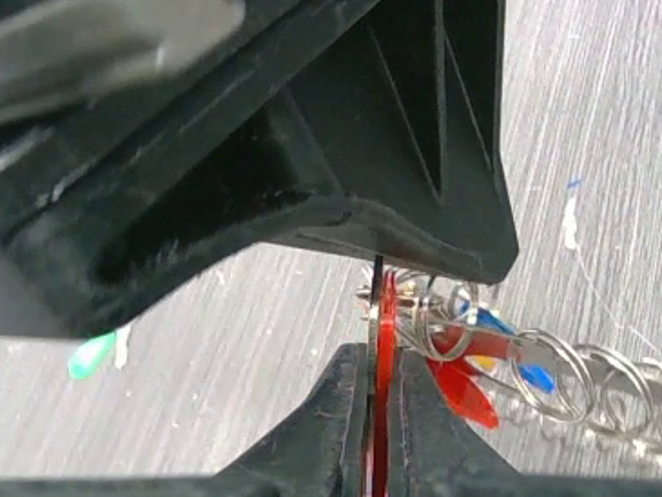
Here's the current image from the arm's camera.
pixel (461, 80) depth value (mm): 137
d(pixel (109, 430), pixel (370, 40)) (mm): 437
Euclidean distance pixel (352, 142) to pixel (122, 303) (mm): 57
pixel (526, 28) depth value (mm): 472
pixel (109, 430) camera distance (mm): 491
spatial distance pixel (283, 193) to pixel (526, 28) (mm): 434
